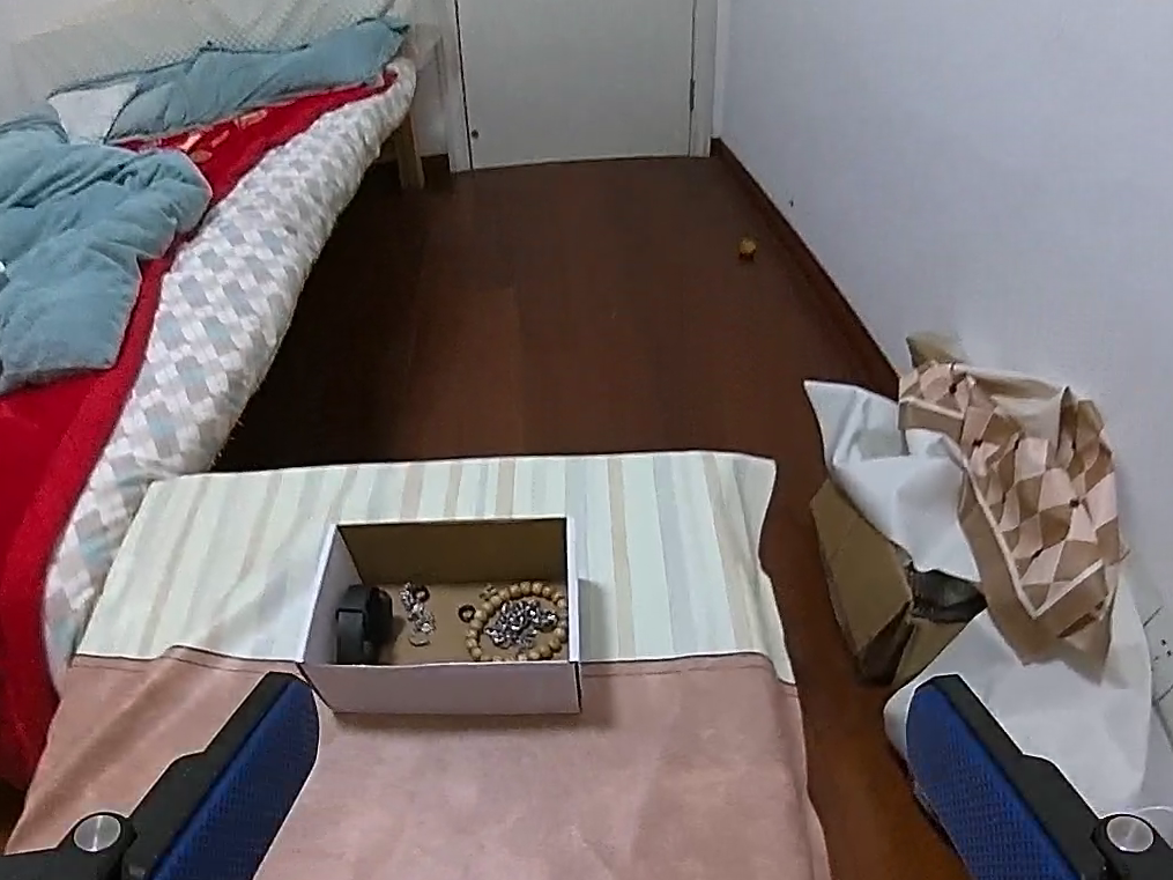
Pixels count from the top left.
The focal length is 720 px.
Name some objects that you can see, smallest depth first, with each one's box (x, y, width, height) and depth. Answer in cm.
1. white cardboard box: [302, 517, 279, 200], 52.9 cm
2. striped tablecloth: [79, 452, 714, 230], 57.7 cm
3. white plastic bag: [807, 383, 346, 430], 65.9 cm
4. brown patterned paper bag: [900, 338, 227, 334], 75.8 cm
5. brown cardboard box: [811, 481, 153, 206], 90.2 cm
6. blue blanket: [109, 20, 298, 119], 162.9 cm

